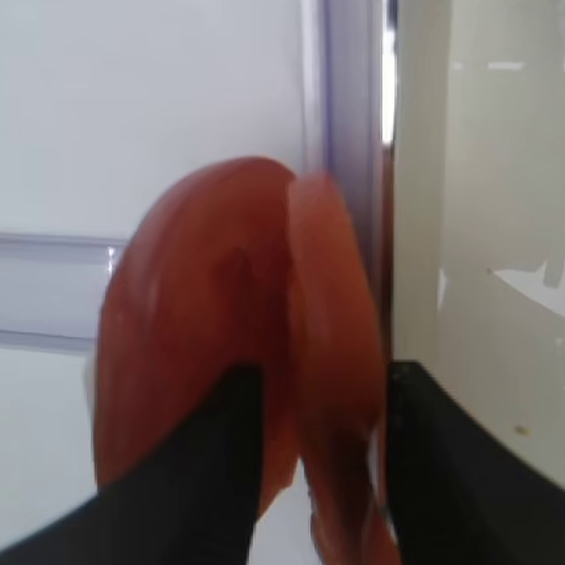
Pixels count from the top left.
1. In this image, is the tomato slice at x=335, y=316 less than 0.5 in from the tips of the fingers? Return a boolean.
False
